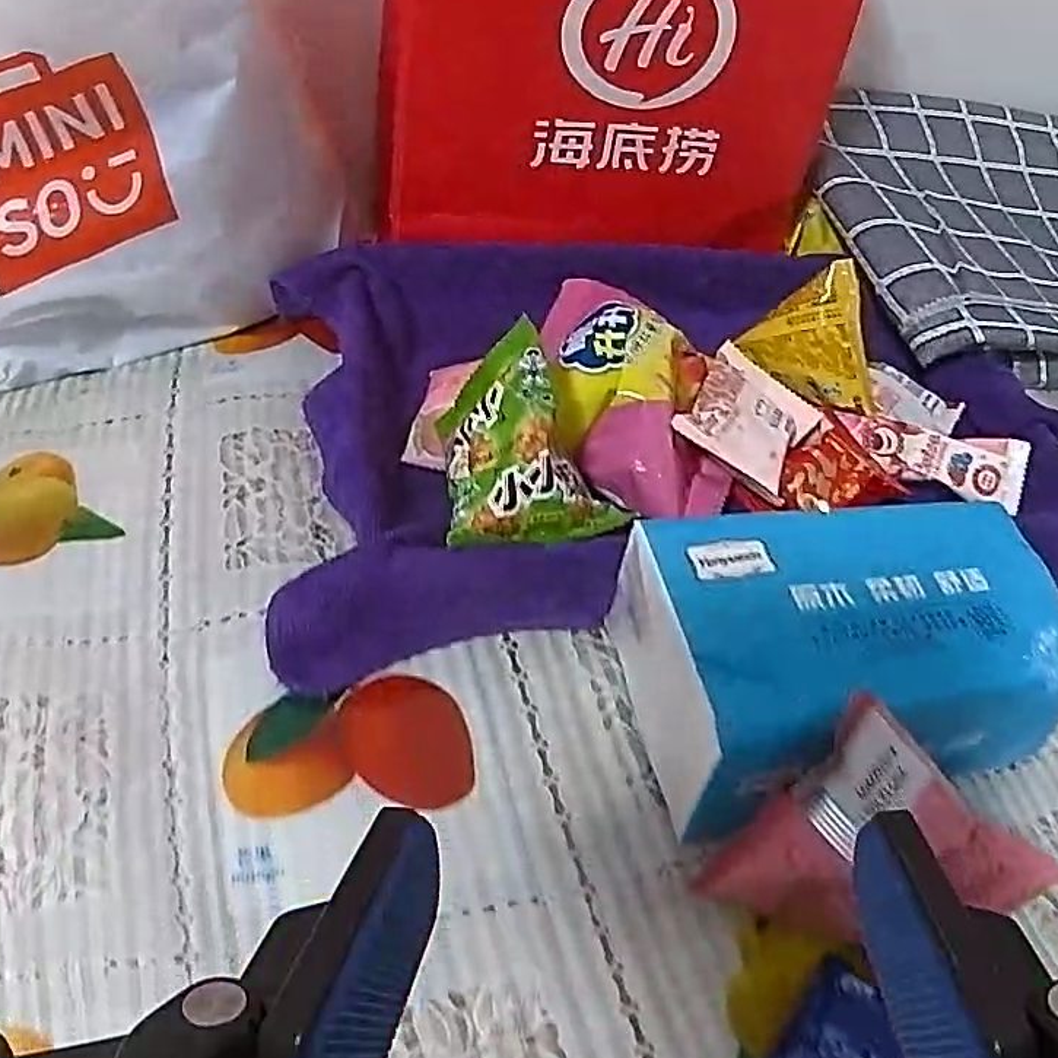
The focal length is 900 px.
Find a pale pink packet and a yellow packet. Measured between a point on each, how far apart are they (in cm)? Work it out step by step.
Pale pink packet: at (787, 866), depth ≈ 24.0 cm
Yellow packet: at (810, 339), depth ≈ 39.1 cm
Gap in the image plane ≈ 19.5 cm
Depth gap = 39.1 - 24.0 = 15.1 cm
Distance = √(gap in the image plane² + depth gap²) = √(19.5² + 15.1²) = 24.7 cm
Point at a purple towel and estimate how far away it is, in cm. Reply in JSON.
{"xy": [406, 313], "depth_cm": 40.7}
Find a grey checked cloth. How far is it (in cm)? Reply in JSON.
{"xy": [1013, 234], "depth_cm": 53.2}
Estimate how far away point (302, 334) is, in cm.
40.4
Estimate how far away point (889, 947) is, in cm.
10.0
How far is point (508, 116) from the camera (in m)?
0.377
